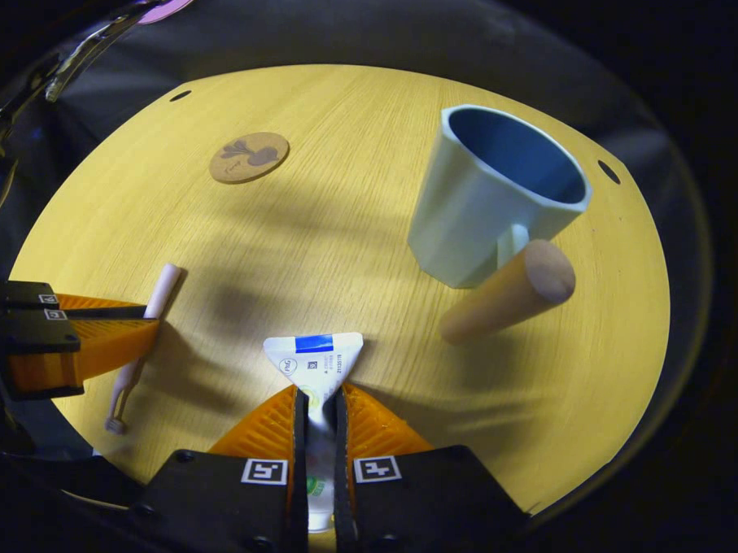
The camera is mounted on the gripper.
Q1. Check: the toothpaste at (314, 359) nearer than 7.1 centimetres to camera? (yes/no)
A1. no

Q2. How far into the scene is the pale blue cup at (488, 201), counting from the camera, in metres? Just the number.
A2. 0.086

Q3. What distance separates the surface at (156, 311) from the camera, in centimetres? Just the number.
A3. 13.6

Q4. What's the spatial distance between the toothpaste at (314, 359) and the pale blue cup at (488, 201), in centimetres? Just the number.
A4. 11.2

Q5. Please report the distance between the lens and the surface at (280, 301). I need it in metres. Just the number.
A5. 0.154

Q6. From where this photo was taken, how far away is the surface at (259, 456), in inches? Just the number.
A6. 2.6

